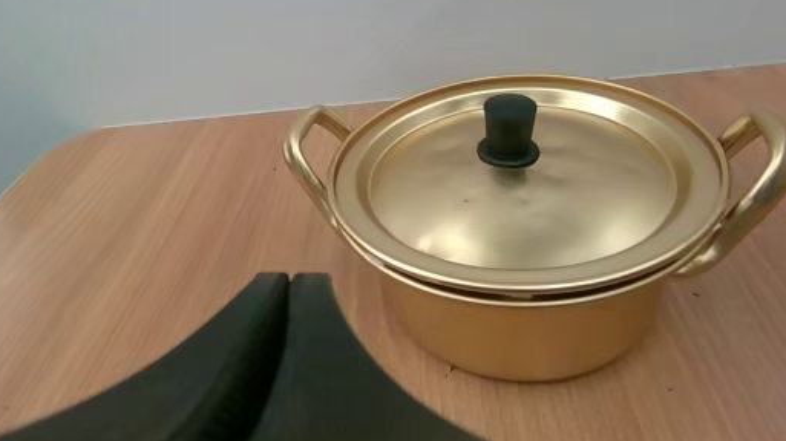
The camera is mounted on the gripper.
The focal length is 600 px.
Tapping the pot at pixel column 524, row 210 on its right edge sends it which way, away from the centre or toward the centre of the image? Toward the centre.
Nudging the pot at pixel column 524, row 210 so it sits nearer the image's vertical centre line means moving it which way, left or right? Left.
